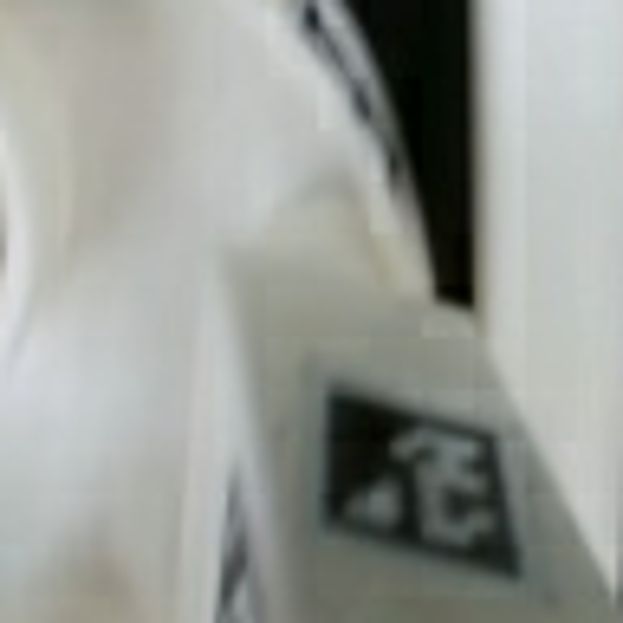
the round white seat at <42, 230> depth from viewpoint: 15.5cm
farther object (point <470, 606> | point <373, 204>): Point <373, 204>
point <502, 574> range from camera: 9.9cm
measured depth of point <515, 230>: 14.0cm
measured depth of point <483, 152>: 14.3cm
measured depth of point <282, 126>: 15.7cm
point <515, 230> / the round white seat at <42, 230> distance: 6.7cm
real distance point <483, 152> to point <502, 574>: 5.2cm
